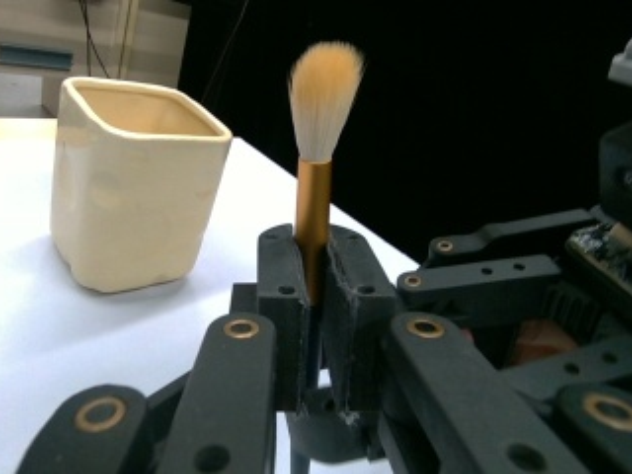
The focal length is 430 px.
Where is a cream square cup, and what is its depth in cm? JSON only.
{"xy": [141, 139], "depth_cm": 20.8}
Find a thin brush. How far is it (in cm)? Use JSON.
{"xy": [326, 74], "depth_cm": 8.4}
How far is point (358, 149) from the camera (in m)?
1.091
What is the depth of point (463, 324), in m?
0.142
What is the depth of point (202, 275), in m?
0.311
